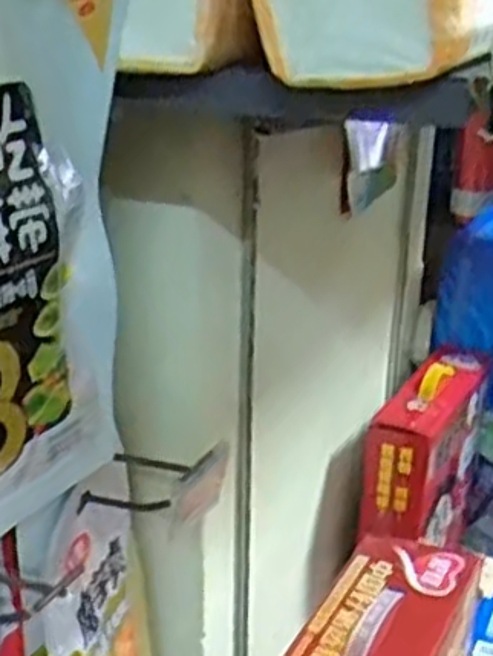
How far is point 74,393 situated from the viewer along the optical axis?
1.686 ft

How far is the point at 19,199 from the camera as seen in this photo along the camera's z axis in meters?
0.45

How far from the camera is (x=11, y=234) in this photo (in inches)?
17.45

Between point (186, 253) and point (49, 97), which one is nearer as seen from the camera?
point (49, 97)

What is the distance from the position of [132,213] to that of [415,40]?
0.30m

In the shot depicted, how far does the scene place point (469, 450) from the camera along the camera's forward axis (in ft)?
3.98

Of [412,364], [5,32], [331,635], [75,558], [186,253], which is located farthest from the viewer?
[412,364]

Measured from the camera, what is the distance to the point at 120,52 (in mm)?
473

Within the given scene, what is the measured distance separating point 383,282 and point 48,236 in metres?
0.64

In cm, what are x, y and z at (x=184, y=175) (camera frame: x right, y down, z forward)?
(-3.9, -9.5, 65.8)

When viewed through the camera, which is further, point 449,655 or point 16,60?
point 449,655

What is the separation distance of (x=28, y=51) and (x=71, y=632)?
31.6cm

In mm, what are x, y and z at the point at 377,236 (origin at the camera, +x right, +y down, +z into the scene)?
(132, -89, 1022)

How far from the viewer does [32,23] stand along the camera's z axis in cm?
44.6

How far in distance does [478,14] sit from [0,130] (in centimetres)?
20.6

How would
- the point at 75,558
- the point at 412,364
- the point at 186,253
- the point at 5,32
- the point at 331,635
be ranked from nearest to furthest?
the point at 5,32 < the point at 75,558 < the point at 186,253 < the point at 331,635 < the point at 412,364

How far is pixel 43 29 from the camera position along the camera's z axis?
45.2 cm

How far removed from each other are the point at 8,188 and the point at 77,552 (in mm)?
233

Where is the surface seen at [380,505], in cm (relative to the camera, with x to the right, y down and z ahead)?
(14.3, 18.9, 103.7)

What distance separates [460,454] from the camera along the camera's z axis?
1172 millimetres

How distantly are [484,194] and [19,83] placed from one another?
3.212 ft

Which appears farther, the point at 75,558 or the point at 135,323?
the point at 135,323

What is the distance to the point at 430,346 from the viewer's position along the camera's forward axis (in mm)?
1219
